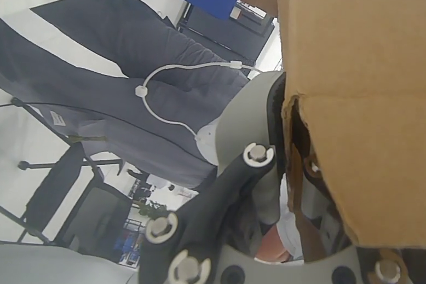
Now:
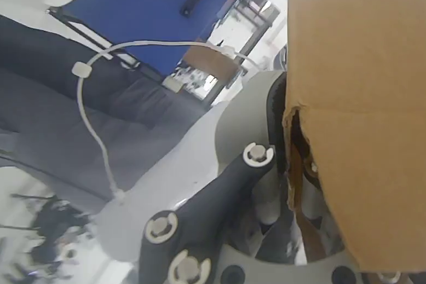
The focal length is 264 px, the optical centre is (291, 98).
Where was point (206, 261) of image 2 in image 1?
on the gripper
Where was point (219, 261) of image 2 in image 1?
on the gripper
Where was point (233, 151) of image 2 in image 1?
on the gripper
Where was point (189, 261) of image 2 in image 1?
on the gripper
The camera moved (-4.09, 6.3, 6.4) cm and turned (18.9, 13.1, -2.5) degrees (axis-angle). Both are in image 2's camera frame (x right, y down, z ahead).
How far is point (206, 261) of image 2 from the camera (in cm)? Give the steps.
Same point in image 1: it moves with the camera, so can't triangulate
Depth by eye ≈ 6.1 cm
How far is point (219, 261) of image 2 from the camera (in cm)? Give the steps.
Same point in image 1: it moves with the camera, so can't triangulate
Depth by eye ≈ 6.3 cm
